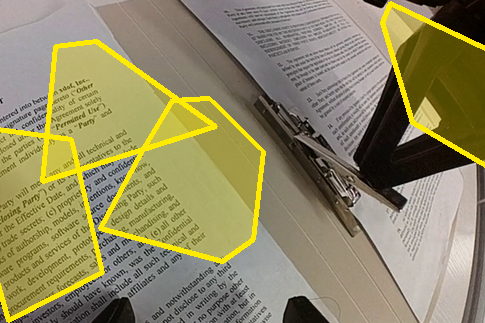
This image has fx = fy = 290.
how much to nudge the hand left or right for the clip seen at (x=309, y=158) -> 58 millimetres to the right.
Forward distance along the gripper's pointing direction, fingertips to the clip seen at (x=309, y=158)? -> 84 millimetres.
